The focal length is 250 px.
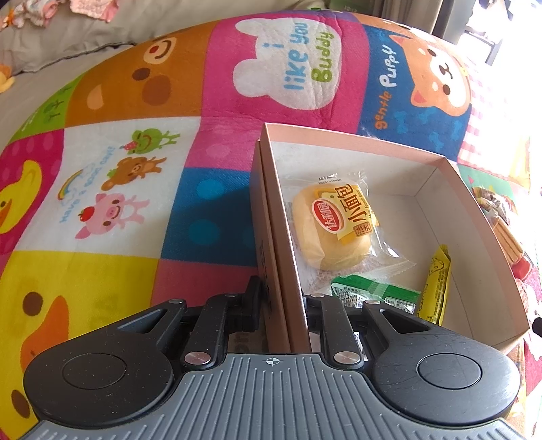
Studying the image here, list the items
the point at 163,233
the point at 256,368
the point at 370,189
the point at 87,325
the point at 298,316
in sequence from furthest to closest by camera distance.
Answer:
the point at 370,189
the point at 163,233
the point at 87,325
the point at 298,316
the point at 256,368

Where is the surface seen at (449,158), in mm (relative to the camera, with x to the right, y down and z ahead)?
(285, -108, 332)

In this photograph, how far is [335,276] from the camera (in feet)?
0.536

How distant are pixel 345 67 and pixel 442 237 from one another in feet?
0.744

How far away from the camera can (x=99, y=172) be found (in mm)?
223

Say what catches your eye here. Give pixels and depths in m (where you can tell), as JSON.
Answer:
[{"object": "open pink box", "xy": [281, 237], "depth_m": 0.114}, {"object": "green packet", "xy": [373, 294]}, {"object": "yellow packet", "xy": [439, 284], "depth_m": 0.170}, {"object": "wrapped yellow bun", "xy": [334, 227], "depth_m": 0.169}]

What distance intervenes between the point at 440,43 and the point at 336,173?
1.225 ft

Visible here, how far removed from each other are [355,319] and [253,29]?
0.322 meters

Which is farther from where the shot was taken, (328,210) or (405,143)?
(405,143)

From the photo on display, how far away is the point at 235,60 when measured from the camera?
24.7 cm

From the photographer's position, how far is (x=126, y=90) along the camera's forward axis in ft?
0.775

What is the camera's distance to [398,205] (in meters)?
0.228

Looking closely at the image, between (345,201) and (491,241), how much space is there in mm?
133

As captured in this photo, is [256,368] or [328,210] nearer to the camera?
[256,368]

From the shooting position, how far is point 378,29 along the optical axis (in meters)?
0.264

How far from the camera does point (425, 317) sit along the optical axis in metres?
0.153

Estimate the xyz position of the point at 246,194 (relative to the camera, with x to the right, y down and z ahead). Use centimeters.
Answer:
(-2.5, -2.6, 21.0)

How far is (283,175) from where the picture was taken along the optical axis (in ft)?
0.680
